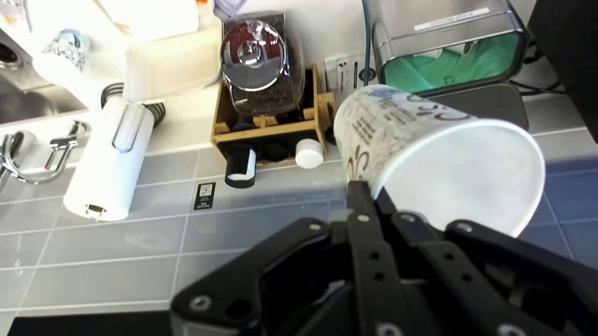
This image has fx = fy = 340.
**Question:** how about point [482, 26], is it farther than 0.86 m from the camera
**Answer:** no

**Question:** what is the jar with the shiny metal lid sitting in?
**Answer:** a wooden holder

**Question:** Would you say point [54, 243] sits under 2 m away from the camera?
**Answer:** yes

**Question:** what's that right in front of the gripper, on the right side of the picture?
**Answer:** it's a white paper cup with a brown printed pattern.

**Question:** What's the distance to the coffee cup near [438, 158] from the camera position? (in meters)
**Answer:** 0.210 m

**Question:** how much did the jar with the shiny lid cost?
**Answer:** can't tell from the photo

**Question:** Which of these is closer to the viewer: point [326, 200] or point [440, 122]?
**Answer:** point [440, 122]

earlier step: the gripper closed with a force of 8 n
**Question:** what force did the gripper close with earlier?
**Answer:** 8 n

